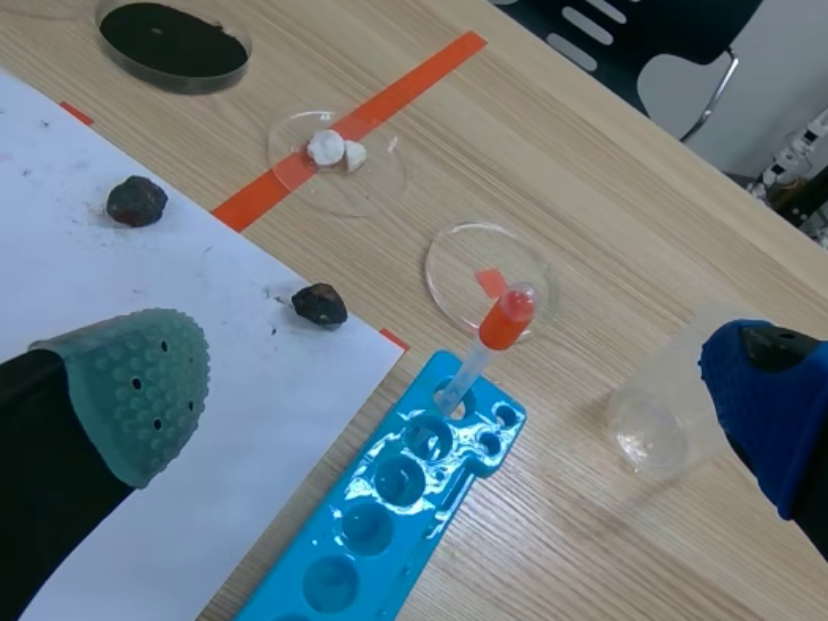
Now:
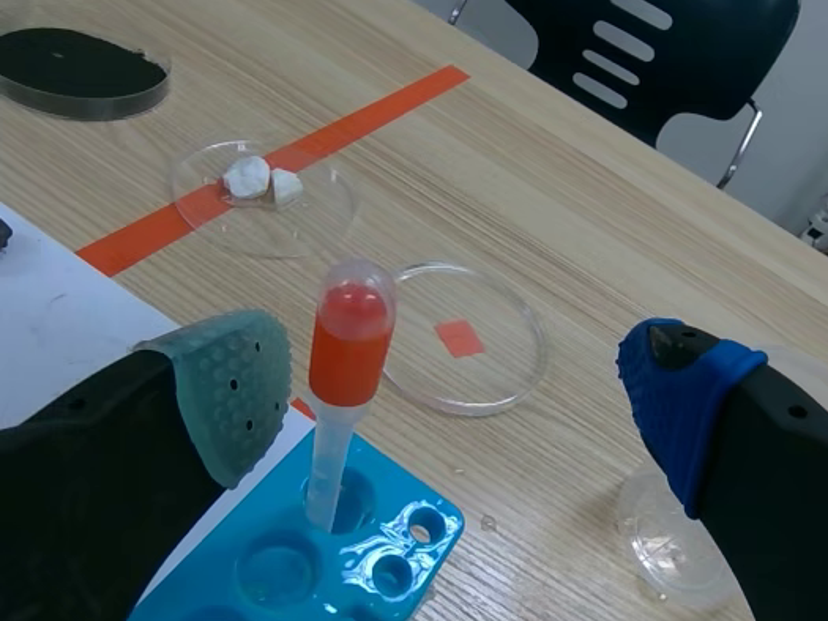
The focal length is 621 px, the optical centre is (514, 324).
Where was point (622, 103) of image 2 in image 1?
[608, 39]
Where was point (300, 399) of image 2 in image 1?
[387, 330]
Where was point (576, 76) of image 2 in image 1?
[565, 10]
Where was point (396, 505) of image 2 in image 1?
[488, 403]
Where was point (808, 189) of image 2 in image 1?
[775, 127]
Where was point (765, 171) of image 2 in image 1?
[737, 106]
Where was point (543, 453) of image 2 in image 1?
[555, 371]
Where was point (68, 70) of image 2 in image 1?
[169, 46]
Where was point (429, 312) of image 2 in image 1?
[470, 262]
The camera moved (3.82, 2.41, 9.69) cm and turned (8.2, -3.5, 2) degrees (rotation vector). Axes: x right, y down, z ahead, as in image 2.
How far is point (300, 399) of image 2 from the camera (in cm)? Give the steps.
In image 1: (387, 330)
Lens distortion: small
With the camera's turn undone = (387, 330) rotated by (-8.2, 3.5, -2) degrees = (427, 423)
Shift in x = 427 − 300 = 127 px
Pixels from centre = 427 − 514 = -87 px
Depth = (focal length × move right − pixels from centre × move ahead) ÷ shift = (621 × 3.82 − (-87) × 9.69) ÷ 127 = (2372.22 − (-843.03)) ÷ 127 = 3215.25 ÷ 127 = 25.3 cm
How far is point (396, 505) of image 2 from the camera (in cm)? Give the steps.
In image 1: (488, 403)
Lens distortion: small
With the camera's turn undone = (488, 403) rotated by (-8.2, 3.5, -2) degrees = (530, 496)
Shift in x = 530 − 396 = 134 px
Pixels from centre = 530 − 514 = 16 px
Depth = (focal length × move right − pixels from centre × move ahead) ÷ shift = (621 × 3.82 − 16 × 9.69) ÷ 134 = (2372.22 − 155.04) ÷ 134 = 2217.18 ÷ 134 = 16.5 cm
